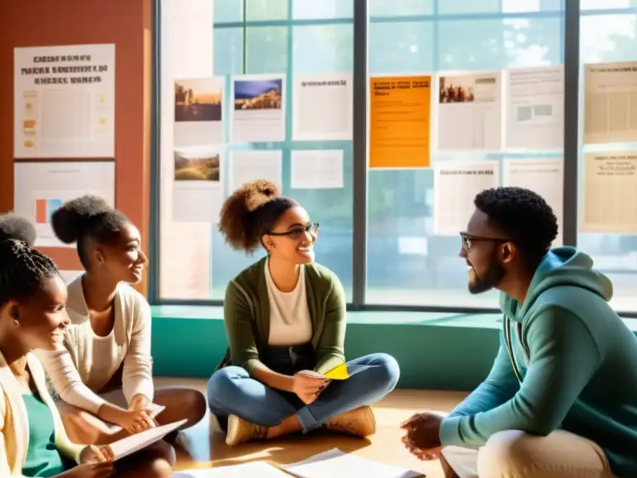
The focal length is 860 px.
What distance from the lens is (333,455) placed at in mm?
3414

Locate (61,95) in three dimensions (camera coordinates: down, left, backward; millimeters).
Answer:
(-895, 1605, -5444)

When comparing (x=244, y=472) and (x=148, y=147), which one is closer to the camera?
(x=244, y=472)

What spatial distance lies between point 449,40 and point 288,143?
44.9 inches

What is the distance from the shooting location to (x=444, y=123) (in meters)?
5.11

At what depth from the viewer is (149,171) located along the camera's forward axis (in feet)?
17.8

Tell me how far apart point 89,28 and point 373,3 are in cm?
176

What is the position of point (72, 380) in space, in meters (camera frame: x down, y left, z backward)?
(0.49, 0.85, -2.97)

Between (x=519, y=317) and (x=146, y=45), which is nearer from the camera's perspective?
(x=519, y=317)

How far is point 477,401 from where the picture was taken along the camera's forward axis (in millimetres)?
2890

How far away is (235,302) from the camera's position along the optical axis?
12.5 feet

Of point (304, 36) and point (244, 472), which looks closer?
point (244, 472)

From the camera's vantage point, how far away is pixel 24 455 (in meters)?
2.28

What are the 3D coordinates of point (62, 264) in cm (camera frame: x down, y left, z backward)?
(16, 161, -544)

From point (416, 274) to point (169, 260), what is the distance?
1577 mm

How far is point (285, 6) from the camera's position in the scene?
208 inches

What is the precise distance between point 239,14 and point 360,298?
1.90 m

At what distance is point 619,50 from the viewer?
4876 mm

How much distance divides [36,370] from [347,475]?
125 cm

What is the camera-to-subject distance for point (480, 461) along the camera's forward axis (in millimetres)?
2565

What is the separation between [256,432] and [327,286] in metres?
0.72

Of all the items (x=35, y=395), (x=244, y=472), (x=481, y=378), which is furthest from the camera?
(x=481, y=378)

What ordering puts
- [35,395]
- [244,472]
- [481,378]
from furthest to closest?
1. [481,378]
2. [244,472]
3. [35,395]
